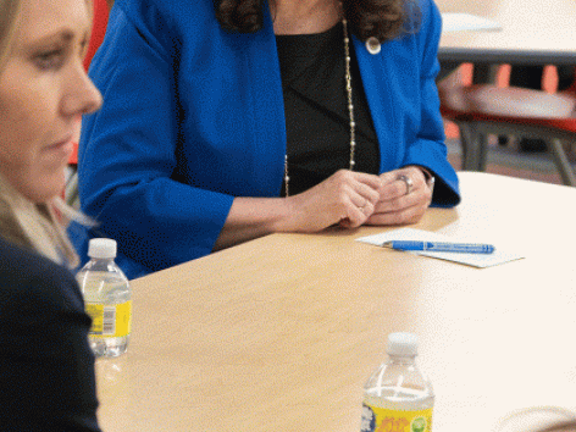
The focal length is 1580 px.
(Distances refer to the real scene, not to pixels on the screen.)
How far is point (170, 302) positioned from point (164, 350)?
0.65 ft

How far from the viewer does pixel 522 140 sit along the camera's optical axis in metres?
6.23

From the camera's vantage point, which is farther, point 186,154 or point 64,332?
point 186,154

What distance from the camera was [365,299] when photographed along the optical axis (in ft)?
7.20

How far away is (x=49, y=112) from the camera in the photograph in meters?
1.38

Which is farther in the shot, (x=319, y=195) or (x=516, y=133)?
(x=516, y=133)

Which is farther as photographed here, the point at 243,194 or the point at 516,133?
the point at 516,133

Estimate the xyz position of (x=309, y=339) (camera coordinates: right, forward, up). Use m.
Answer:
(0.03, 2.02, -0.16)

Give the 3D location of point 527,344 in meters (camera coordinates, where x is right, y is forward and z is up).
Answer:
(0.31, 2.06, -0.17)

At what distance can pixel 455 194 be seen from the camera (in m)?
2.75

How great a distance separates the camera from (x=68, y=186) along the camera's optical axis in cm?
370

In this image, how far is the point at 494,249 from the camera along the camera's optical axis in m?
2.45

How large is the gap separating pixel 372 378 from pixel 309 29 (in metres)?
1.08

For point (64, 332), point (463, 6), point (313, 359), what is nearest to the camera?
point (64, 332)

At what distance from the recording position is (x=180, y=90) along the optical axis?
2.61 metres

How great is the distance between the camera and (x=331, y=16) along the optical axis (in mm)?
2748

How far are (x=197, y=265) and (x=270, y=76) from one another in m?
0.45

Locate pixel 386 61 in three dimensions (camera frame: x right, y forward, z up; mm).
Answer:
(171, 2742, 269)

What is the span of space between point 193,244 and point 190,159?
0.17 meters

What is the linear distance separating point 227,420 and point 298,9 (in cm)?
114

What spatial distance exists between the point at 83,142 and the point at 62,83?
123 cm

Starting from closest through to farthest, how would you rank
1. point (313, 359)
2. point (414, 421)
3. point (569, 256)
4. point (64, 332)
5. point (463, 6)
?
point (64, 332)
point (414, 421)
point (313, 359)
point (569, 256)
point (463, 6)

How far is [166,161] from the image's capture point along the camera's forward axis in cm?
258
